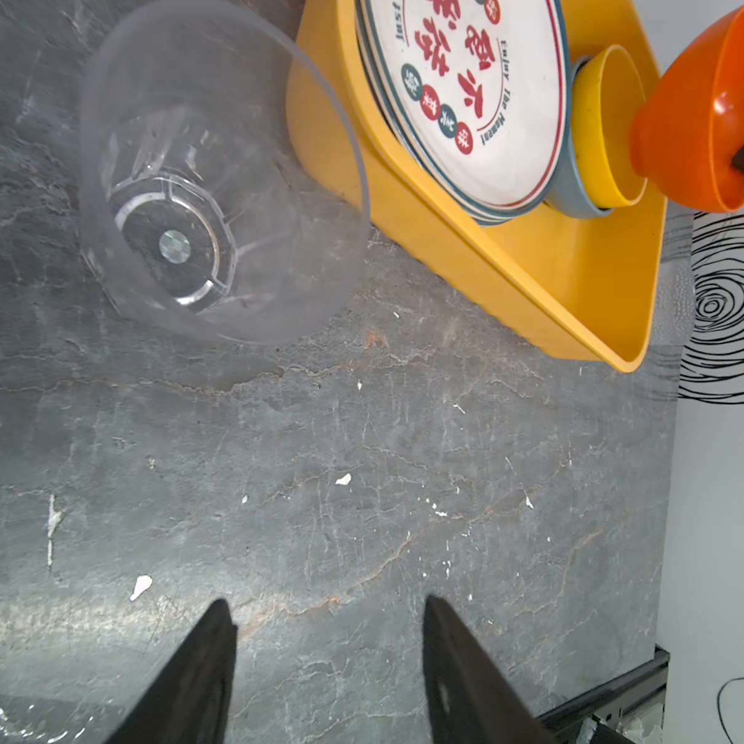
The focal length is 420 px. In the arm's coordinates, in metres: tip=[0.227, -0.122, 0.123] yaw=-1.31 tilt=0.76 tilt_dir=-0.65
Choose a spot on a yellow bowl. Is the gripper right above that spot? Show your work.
Yellow bowl: pixel (593, 122)
Where the gripper would land: (168, 493)
Gap right in the picture ≈ 0.277 m
Gap up in the picture ≈ 0.216 m
Picture right, in the arm's axes = (cos(yaw), sin(yaw)) = (cos(-1.31), sin(-1.31)) = (0.258, -0.966)
Picture up, in the arm's axes = (-sin(yaw), cos(yaw)) = (0.966, 0.258)
Move = gap right · picture right + gap up · picture up = 0.277 · (0.258, -0.966) + 0.216 · (0.966, 0.258) = (0.280, -0.212) m
Goal = tip + move = (0.227, -0.122) + (0.280, -0.212) = (0.507, -0.334) m
Length of the move = √(0.280² + (-0.212)²) = 0.351 m
Lined up (within 0.02 m)? 0.351 ≥ 0.02, so no
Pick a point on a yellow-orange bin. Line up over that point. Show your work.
Yellow-orange bin: pixel (560, 274)
Where the gripper would land: (168, 493)
Gap right in the picture ≈ 0.360 m
Gap up in the picture ≈ 0.134 m
Picture right, in the arm's axes = (cos(yaw), sin(yaw)) = (cos(-1.31), sin(-1.31)) = (0.258, -0.966)
Picture up, in the arm's axes = (-sin(yaw), cos(yaw)) = (0.966, 0.258)
Move = gap right · picture right + gap up · picture up = 0.360 · (0.258, -0.966) + 0.134 · (0.966, 0.258) = (0.222, -0.313) m
Goal = tip + move = (0.227, -0.122) + (0.222, -0.313) = (0.449, -0.435) m
Length of the move = √(0.222² + (-0.313)²) = 0.384 m
Lined up already (within 0.02 m)? 0.384 ≥ 0.02, so no
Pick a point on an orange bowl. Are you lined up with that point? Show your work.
Orange bowl: pixel (705, 112)
Where the gripper would land: (168, 493)
Gap right in the picture ≈ 0.294 m
Gap up in the picture ≈ 0.203 m
Picture right, in the arm's axes = (cos(yaw), sin(yaw)) = (cos(-1.31), sin(-1.31)) = (0.258, -0.966)
Picture up, in the arm's axes = (-sin(yaw), cos(yaw)) = (0.966, 0.258)
Move = gap right · picture right + gap up · picture up = 0.294 · (0.258, -0.966) + 0.203 · (0.966, 0.258) = (0.272, -0.232) m
Goal = tip + move = (0.227, -0.122) + (0.272, -0.232) = (0.499, -0.354) m
Length of the move = √(0.272² + (-0.232)²) = 0.358 m
Lined up (within 0.02 m)? 0.358 ≥ 0.02, so no
